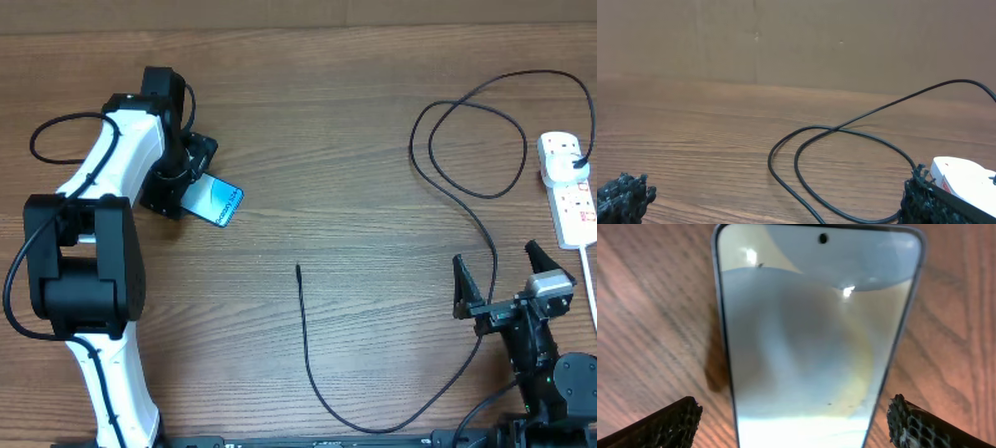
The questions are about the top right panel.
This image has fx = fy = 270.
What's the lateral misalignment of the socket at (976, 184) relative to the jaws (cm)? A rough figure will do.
Right by 21 cm.
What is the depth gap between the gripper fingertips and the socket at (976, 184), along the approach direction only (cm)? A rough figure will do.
14 cm.
